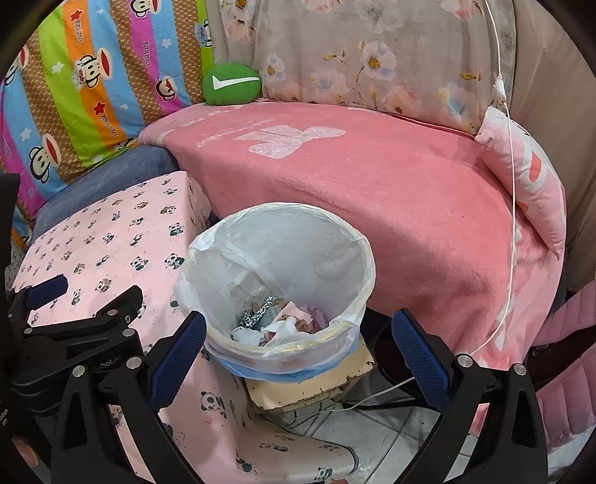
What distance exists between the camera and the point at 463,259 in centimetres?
25.4

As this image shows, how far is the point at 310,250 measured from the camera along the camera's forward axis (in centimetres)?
40.1

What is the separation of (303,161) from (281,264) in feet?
0.683

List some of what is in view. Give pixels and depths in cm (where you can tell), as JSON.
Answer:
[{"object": "lined bin", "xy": [335, 238], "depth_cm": 34.9}, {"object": "worn box", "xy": [308, 387], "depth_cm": 38.9}, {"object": "round green cushion", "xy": [229, 87], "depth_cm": 100.1}, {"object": "small pink pillow", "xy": [529, 174]}, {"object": "floral pillow", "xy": [364, 60], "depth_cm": 65.1}, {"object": "panda-cloth table", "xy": [112, 238], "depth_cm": 34.3}]

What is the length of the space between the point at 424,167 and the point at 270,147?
0.339 metres

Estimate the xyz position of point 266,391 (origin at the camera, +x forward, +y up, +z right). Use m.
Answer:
(0.380, -0.270, -0.062)

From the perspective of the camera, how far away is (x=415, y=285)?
0.318 m

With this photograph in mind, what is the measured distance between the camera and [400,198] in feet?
1.103

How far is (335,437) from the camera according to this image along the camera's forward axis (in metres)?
0.644

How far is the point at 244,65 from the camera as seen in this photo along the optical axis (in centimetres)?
100.1

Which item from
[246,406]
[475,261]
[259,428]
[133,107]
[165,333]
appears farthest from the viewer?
[133,107]

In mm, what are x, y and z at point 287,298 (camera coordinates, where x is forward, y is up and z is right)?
(486, -102, -26)

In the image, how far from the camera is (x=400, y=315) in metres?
0.099

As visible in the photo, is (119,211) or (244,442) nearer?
(244,442)

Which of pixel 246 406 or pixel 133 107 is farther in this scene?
pixel 133 107

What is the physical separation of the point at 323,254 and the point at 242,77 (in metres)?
1.216

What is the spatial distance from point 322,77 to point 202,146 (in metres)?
0.677

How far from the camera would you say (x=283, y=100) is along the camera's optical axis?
1.075 metres
